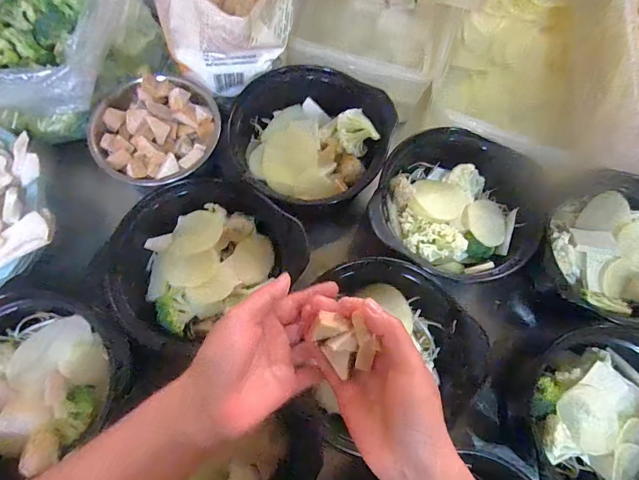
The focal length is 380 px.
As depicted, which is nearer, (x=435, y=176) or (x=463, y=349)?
(x=463, y=349)

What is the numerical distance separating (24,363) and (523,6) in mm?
731

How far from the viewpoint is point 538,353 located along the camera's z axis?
430 millimetres

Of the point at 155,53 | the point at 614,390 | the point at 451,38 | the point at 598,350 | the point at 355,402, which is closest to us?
the point at 355,402

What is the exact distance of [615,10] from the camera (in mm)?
378

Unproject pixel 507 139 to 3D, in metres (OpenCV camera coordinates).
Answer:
(0.223, -0.119, 0.446)

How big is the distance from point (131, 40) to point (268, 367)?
0.402m

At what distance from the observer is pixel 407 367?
0.249 meters

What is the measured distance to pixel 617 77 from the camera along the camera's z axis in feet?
1.199

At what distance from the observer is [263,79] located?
1.467 ft

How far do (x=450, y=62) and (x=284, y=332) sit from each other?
427 mm

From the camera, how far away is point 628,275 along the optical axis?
0.431 m

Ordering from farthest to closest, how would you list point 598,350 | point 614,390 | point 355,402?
point 598,350 → point 614,390 → point 355,402

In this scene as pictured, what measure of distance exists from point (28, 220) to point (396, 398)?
1.177 ft

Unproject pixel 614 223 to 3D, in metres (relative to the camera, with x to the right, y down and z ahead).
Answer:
(0.338, -0.018, 0.433)

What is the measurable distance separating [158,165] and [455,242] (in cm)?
32.5

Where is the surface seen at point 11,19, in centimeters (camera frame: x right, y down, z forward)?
(-38.1, -27.4, 46.6)

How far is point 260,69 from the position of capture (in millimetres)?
421

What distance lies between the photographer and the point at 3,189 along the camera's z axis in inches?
14.27

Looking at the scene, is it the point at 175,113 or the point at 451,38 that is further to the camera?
the point at 451,38

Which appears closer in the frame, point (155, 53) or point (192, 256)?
point (192, 256)

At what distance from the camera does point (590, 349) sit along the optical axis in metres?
0.410

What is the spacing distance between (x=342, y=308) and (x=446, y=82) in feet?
1.233
